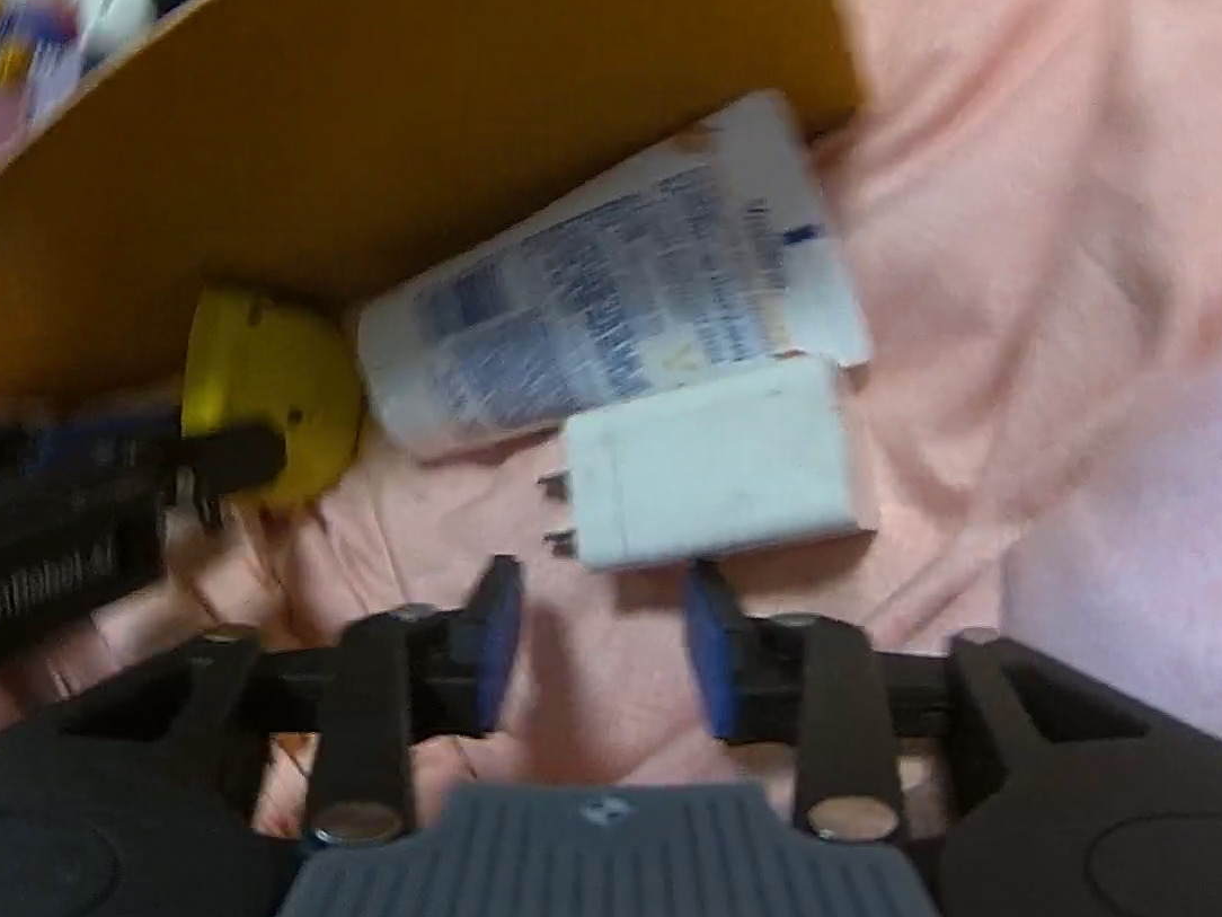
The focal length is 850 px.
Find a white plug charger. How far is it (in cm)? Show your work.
Pixel: (713, 466)
Edge pixels: (697, 385), (727, 555)
Span in pixels = √((727 − 697)² + (555 − 385)²) = 173 px
Real span ≈ 3.2 cm
Depth = focal length × real span / span in pixels = 850 × 3.2 / 173 = 15.7 cm
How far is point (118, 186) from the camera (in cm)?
15.4
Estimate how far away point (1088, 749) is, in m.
0.061
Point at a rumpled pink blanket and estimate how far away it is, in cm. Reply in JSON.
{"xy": [1185, 182], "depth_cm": 11.5}
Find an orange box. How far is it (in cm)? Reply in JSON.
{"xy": [395, 94], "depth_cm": 14.6}
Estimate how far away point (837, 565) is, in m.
0.159
